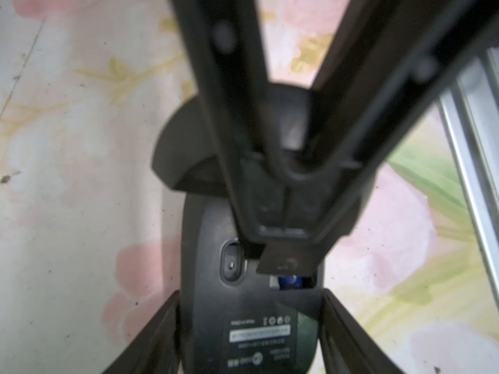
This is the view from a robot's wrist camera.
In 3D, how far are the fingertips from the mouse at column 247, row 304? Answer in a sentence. It measures 3 cm.
